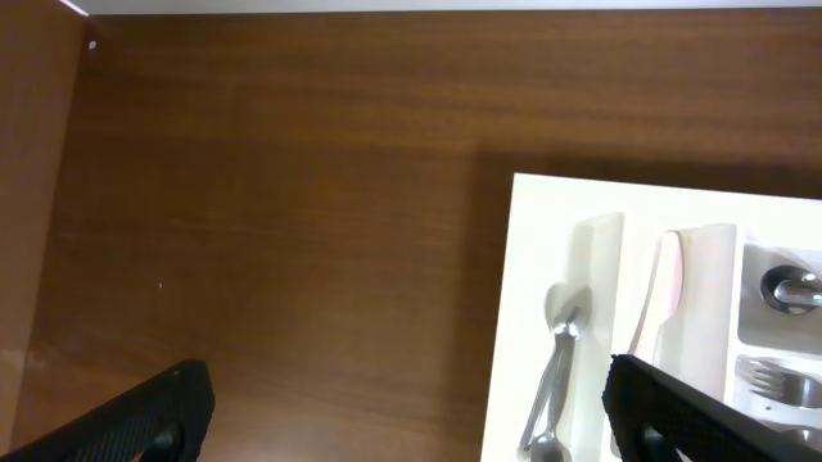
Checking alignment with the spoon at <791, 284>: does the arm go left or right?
right
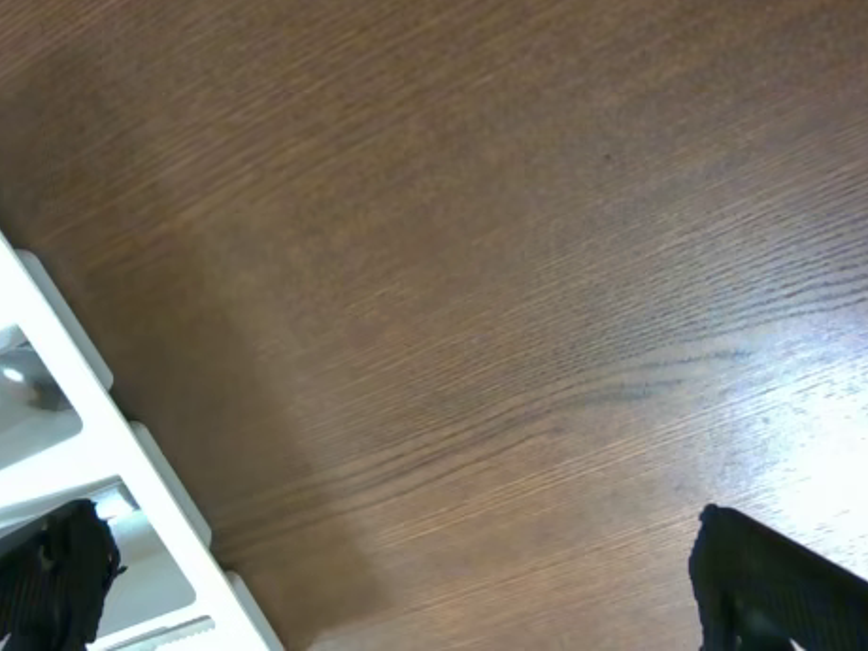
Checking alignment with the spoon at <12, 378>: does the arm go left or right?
left
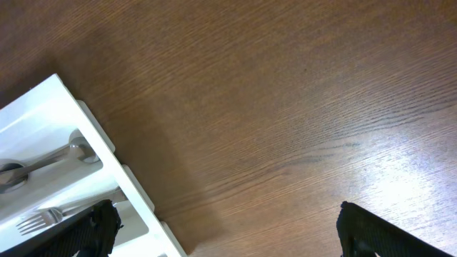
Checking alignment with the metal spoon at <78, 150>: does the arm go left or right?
left
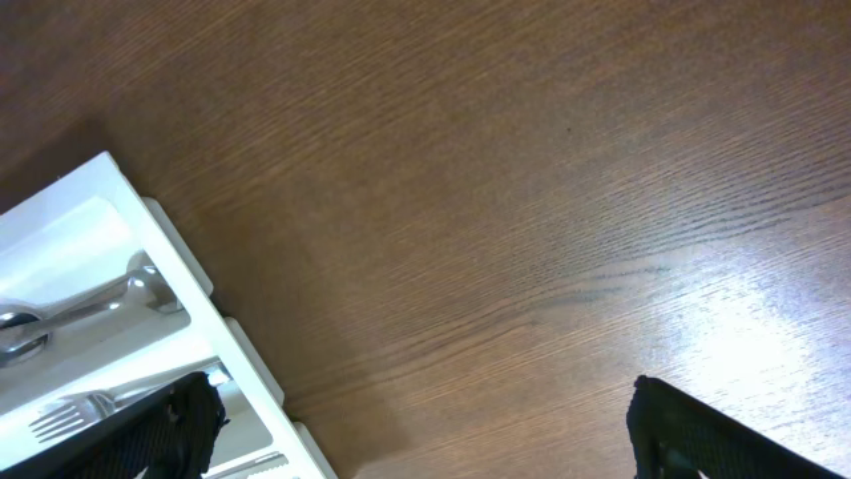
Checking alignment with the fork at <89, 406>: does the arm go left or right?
left
